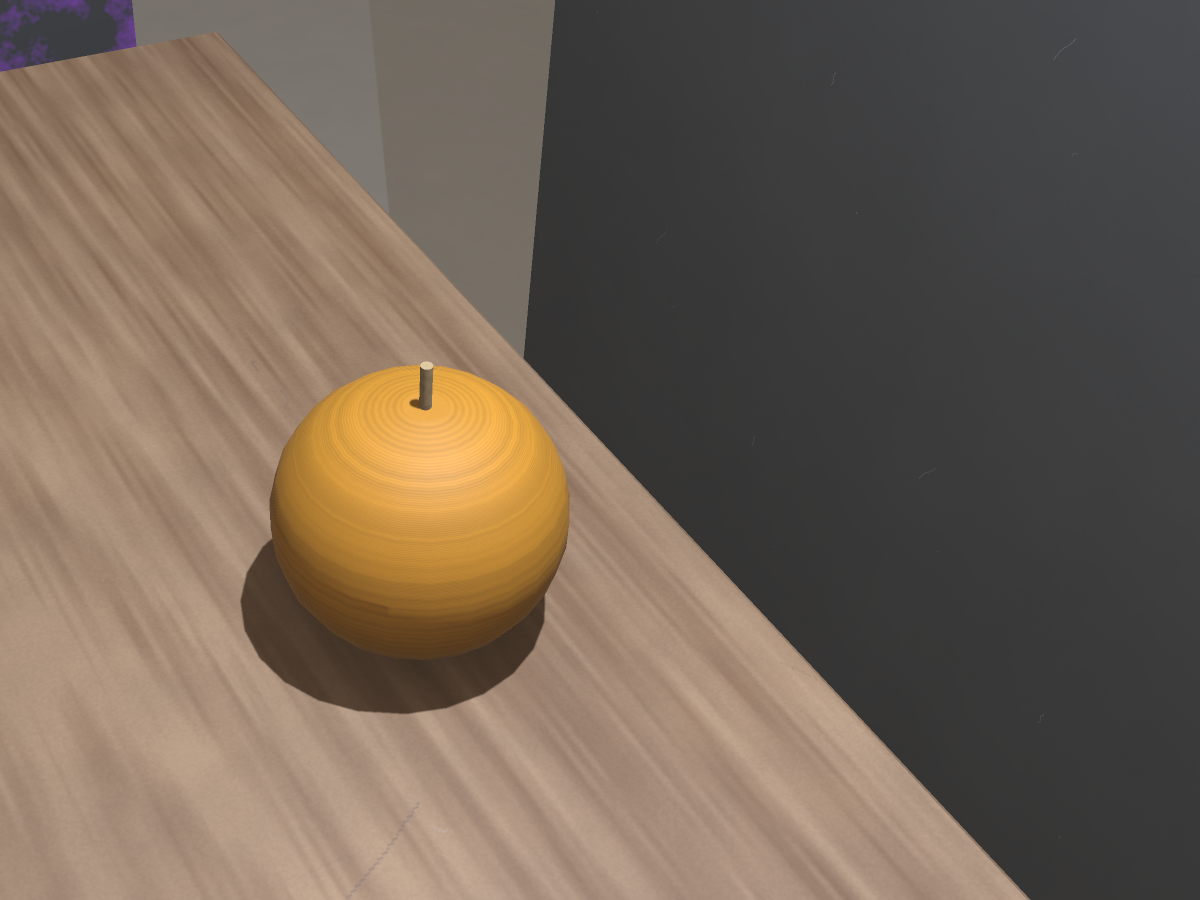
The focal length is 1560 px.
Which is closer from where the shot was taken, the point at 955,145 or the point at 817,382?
the point at 955,145

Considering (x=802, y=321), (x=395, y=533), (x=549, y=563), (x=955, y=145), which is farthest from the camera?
(x=802, y=321)

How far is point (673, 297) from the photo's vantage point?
0.611m

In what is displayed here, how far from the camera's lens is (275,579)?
34.3 centimetres

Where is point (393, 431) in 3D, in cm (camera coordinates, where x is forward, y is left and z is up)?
(29.9, 4.0, 0.4)

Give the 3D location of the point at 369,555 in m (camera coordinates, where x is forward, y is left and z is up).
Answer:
(0.294, 0.044, -0.020)

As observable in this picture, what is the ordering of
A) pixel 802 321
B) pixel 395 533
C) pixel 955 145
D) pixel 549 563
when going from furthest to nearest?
pixel 802 321 → pixel 955 145 → pixel 549 563 → pixel 395 533

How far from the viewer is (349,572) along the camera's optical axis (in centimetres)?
29.6

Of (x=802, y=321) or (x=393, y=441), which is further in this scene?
(x=802, y=321)

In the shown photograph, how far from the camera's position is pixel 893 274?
0.499m

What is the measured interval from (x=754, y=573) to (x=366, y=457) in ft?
1.135

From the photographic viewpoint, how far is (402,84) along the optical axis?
215.8 centimetres

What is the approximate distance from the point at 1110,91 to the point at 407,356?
196 millimetres

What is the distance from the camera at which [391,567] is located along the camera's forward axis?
0.963 ft

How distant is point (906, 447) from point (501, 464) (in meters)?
0.250

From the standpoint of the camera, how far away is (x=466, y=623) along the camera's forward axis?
0.304m

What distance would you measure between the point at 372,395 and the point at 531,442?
0.033m

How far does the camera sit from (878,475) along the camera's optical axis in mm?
536

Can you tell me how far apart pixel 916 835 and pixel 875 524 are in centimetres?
24.5

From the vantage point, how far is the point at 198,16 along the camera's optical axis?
2246 mm

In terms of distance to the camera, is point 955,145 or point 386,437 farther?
point 955,145

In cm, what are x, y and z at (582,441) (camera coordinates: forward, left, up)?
(38.8, 0.4, 0.2)

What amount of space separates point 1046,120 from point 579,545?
0.598 feet
